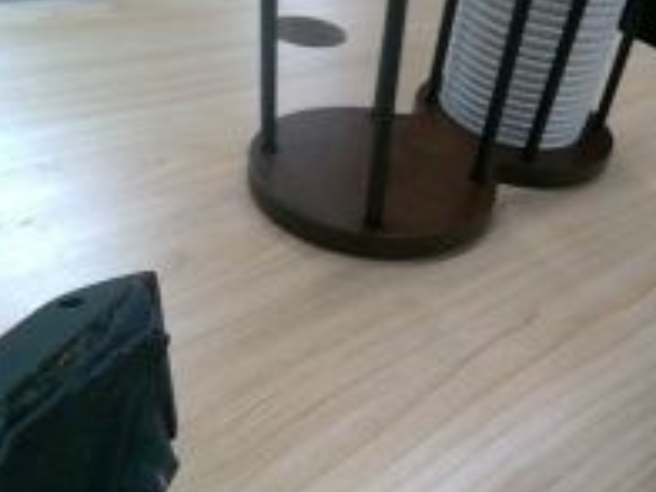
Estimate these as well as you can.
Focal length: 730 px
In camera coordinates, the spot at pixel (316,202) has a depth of 11.4 inches.
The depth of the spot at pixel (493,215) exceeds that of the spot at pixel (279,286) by 2.1 inches.
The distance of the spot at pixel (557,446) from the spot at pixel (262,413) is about 3.6 inches.
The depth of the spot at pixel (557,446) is 8.5 inches.
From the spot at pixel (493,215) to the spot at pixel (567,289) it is 2.1 inches.
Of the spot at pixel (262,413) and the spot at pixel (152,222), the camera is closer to the spot at pixel (262,413).
